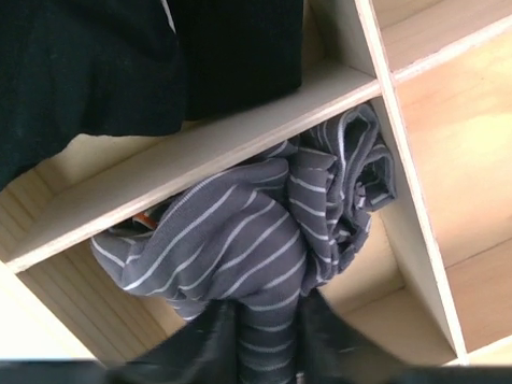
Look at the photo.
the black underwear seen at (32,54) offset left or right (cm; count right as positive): -5
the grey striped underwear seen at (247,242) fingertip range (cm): 4
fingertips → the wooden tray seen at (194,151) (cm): 6
